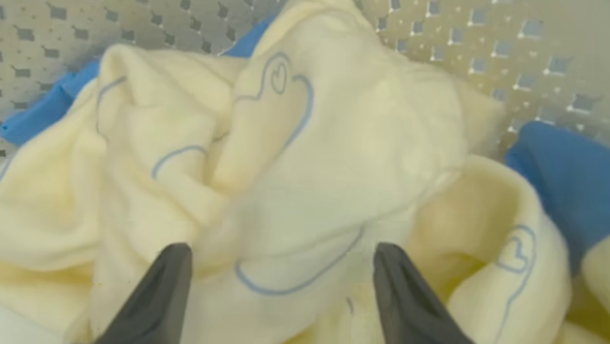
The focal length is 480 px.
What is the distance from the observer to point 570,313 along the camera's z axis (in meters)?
0.117

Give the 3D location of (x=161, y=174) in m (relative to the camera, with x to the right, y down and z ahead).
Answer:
(-0.032, 0.001, 0.104)

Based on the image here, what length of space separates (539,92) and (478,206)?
0.043 m

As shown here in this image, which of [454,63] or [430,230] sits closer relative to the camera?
[430,230]

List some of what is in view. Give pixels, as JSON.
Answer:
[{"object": "clothes", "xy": [286, 140]}]

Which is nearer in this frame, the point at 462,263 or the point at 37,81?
the point at 462,263

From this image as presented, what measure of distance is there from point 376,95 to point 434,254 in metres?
0.048

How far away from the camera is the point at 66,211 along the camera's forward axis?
0.122 meters

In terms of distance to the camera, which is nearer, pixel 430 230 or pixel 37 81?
pixel 430 230

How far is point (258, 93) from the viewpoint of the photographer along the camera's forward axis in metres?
0.108

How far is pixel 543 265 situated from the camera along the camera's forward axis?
4.21 inches

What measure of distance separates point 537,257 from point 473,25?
2.92 inches

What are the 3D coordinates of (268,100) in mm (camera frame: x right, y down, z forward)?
(-8, -16, 106)

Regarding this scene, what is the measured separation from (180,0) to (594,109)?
13.3cm

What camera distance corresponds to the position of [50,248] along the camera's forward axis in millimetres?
119

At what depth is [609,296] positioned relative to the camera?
0.351 feet

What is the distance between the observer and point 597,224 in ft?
0.378

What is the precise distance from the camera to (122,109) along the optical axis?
10.8cm
